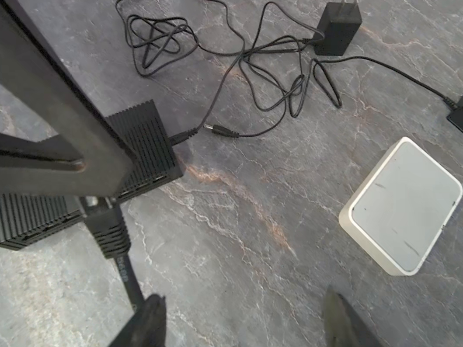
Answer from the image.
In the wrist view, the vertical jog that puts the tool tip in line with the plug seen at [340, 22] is 5.4 cm up.
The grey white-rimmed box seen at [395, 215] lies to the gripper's right.
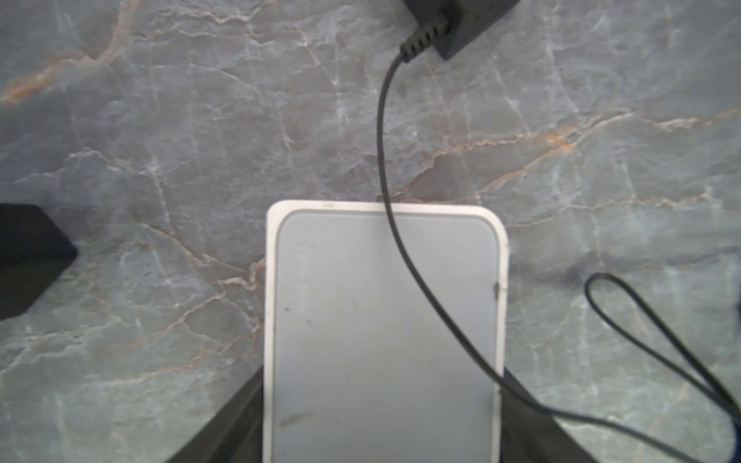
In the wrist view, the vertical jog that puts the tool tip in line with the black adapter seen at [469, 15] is 10.6 cm up.
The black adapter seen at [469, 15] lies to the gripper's right.
